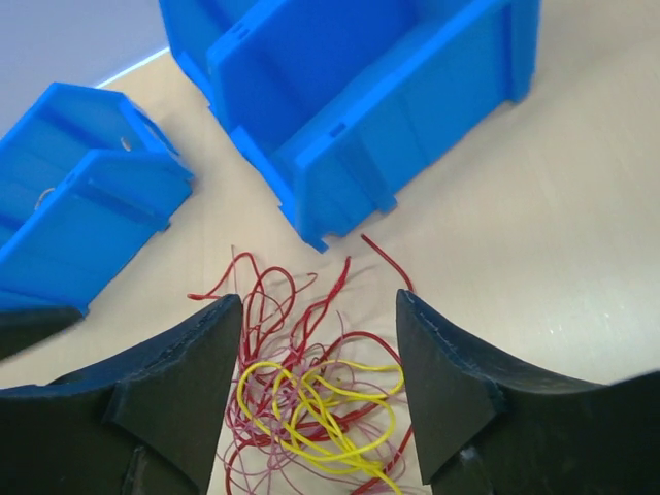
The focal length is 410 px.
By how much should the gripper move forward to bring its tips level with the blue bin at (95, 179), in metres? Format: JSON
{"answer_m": 0.194}
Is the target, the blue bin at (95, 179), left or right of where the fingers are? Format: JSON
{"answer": "left"}
